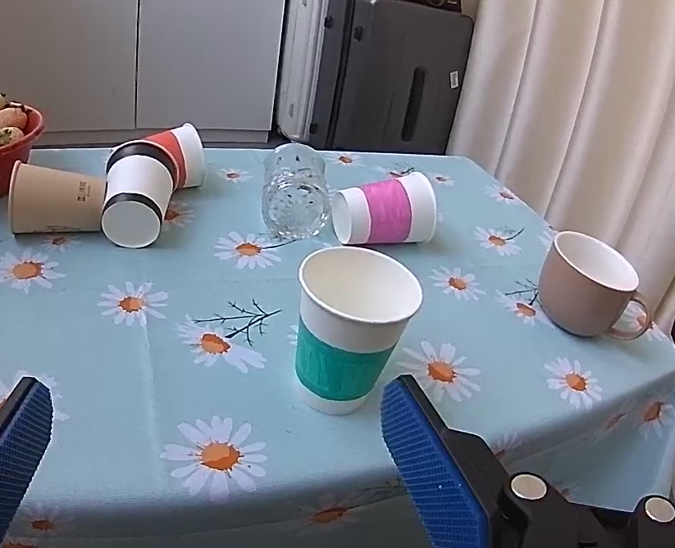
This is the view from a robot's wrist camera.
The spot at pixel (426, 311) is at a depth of 17.8 inches.
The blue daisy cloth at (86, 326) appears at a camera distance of 13.4 inches.
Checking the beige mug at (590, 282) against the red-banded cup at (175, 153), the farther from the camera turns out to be the red-banded cup.
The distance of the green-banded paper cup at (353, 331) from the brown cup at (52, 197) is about 11.8 inches.
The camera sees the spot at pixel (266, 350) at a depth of 14.5 inches.
